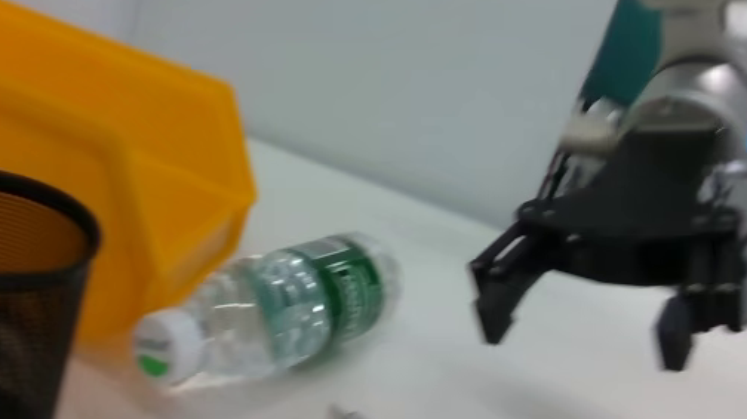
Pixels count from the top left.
> Could a parallel gripper set to 6 centimetres close around the bottle cap? Return JSON.
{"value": true}
> what depth is the bottle cap at
I need it in cm. Return JSON.
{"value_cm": 39.6}
